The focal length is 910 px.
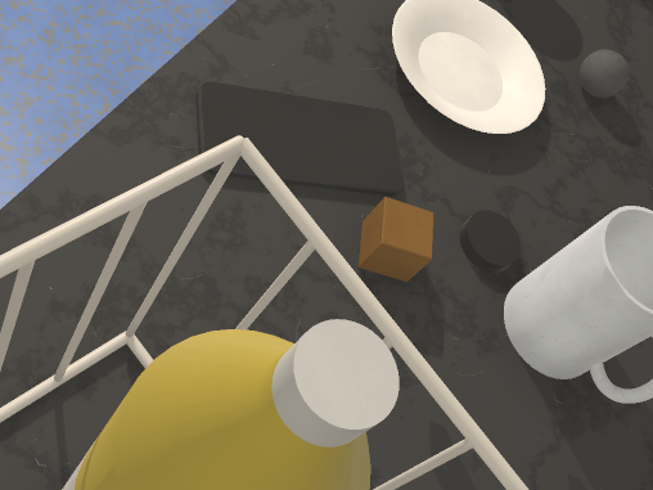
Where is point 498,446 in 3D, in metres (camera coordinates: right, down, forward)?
(0.117, 0.137, 0.619)

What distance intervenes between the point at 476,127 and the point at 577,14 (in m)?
0.24

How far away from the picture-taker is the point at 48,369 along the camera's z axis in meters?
0.52

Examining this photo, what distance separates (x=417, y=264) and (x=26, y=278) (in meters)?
0.34

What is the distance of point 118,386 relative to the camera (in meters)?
0.53

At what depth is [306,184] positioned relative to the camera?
2.141 ft

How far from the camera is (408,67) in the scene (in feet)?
2.40

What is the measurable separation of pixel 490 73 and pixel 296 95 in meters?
0.20

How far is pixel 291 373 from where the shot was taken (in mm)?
232

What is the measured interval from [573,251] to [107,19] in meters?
1.10

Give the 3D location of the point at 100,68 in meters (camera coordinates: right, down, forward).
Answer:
(-0.357, -0.279, 1.448)

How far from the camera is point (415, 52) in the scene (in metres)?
0.76

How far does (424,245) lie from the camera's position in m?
0.62

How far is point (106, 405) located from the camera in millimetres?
526
